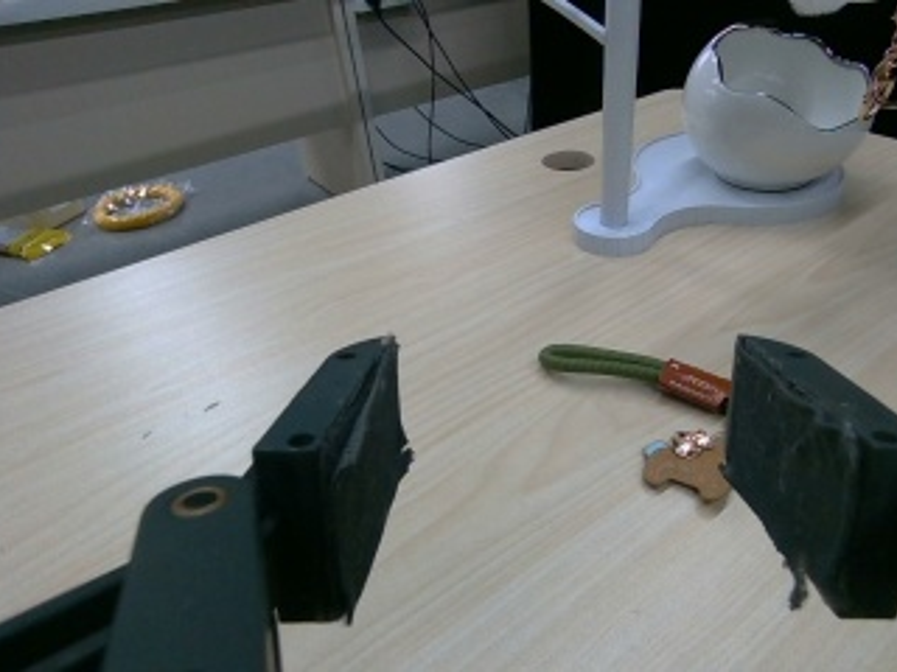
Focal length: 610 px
the brown charm vs the bowl, which is further away
Answer: the bowl
I'd like to know the width of the bowl. Use inches.
Answer: 5.0 in
